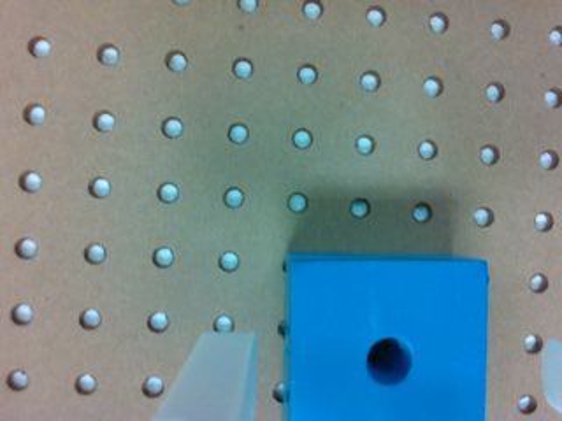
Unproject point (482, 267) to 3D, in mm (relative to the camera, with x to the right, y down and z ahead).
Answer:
(69, 20, 188)

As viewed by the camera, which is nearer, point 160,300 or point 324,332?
point 324,332

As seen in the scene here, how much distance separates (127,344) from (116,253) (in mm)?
36

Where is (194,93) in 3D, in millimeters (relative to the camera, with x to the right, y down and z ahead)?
(-34, -45, 208)

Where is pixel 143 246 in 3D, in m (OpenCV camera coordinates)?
(-0.054, 0.014, 0.209)

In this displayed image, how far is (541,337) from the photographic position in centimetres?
22.4

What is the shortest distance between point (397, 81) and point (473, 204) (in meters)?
0.06

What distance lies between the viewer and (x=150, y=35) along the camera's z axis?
0.678 ft

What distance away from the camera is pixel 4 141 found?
8.01 inches

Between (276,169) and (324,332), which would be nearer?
(324,332)

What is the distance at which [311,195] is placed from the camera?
0.700 ft

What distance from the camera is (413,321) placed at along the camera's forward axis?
0.612ft

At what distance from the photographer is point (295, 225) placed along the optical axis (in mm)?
213

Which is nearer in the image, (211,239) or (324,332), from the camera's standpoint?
(324,332)

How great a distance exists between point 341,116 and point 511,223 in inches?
3.24

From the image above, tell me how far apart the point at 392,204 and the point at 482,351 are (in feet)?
0.21

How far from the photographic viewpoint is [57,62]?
0.20m

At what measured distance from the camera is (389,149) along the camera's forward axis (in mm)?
216

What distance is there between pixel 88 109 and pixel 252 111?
6.2cm

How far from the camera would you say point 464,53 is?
21.7 cm

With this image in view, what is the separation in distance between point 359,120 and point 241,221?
0.203 feet
